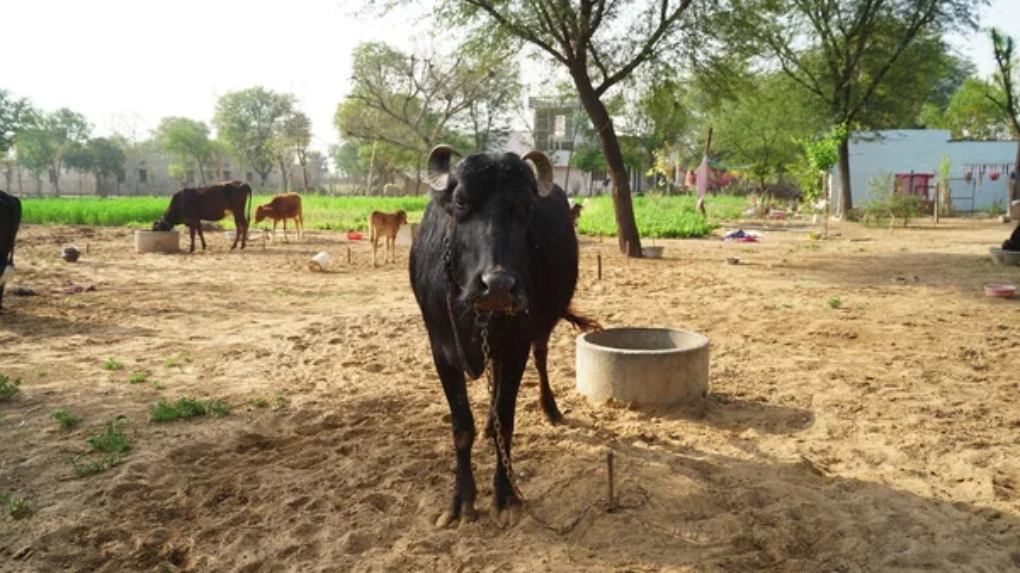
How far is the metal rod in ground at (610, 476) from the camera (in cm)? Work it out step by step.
Edge pixels: (610, 449), (612, 511)
Physical span ~ 32.9 cm
Span in pixels = sqrt((612 - 610)**2 + (511 - 449)**2) = 62 px
Focal length ~ 680 px
Depth = focal length * physical span / span in pixels = 680 * 32.9 / 62 = 360.8 cm
